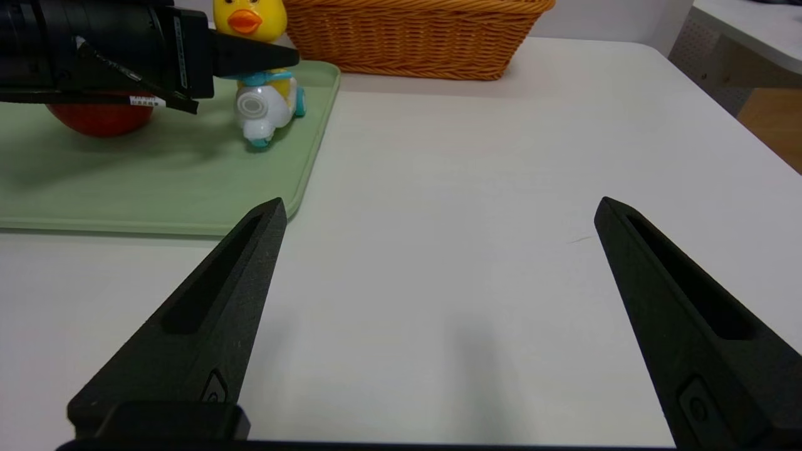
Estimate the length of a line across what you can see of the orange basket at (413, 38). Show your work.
True size ≈ 23.7 cm
Edge pixels: (292, 39), (523, 39)
Size in the image = 523 - 292 = 231 px
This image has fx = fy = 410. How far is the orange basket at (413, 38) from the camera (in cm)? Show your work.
Distance = focal length * true size / size in the image = 410 * 23.7 / 231 = 42.1 cm
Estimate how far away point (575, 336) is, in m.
0.215
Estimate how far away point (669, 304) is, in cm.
8.1
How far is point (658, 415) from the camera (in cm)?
18.5
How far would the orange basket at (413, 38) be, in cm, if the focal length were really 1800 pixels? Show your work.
Distance = focal length * true size / size in the image = 1800 * 23.7 / 231 = 184.7 cm
